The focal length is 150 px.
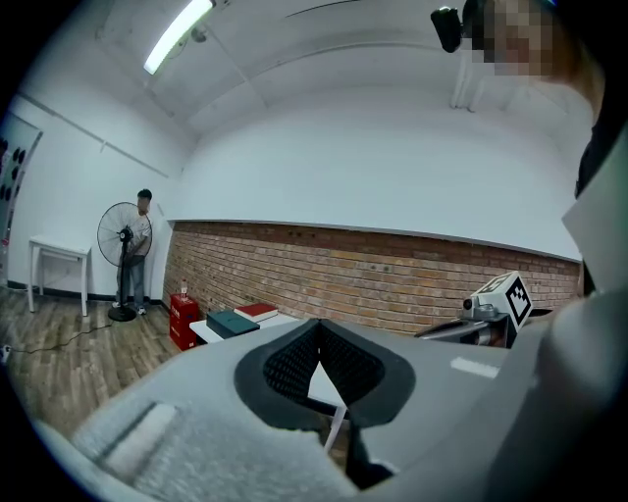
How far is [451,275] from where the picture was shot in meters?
0.746

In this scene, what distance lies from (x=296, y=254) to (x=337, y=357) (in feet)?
3.406

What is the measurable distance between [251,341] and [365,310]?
954 millimetres

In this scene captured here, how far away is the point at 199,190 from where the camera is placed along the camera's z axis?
4.999 ft

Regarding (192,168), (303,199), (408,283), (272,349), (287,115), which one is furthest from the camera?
(192,168)

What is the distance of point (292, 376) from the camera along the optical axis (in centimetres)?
6.6

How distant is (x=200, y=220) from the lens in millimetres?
1431

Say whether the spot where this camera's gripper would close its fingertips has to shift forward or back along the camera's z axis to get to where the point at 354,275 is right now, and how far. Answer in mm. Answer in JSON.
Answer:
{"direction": "forward", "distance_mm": 837}

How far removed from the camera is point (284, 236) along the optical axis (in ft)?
3.830

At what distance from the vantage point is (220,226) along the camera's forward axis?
1.450 meters

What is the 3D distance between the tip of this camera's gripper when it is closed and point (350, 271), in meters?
0.886

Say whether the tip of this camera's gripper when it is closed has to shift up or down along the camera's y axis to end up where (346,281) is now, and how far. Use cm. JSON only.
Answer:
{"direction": "down", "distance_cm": 16.7}

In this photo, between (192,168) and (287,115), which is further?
(192,168)

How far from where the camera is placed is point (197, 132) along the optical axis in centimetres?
188.7

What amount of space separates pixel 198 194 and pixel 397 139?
2.176 metres

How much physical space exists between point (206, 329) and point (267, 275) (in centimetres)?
62.4

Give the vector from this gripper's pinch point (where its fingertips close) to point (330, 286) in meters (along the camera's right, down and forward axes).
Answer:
(0.094, 0.206, 0.872)

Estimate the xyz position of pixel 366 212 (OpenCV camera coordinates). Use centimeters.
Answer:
(31.3, -22.3, 86.2)

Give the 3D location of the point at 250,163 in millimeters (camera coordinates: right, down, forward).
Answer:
(-641, -853, 1285)

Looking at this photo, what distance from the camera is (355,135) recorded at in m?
0.984

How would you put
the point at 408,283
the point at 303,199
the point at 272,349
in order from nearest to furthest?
the point at 272,349 < the point at 408,283 < the point at 303,199

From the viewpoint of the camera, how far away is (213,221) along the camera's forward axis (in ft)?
4.441

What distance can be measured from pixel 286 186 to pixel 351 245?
2.184ft

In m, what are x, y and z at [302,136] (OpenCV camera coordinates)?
(-0.113, -1.012, 1.145)

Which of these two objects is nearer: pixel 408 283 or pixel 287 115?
pixel 408 283

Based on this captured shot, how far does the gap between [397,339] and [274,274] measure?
1138mm
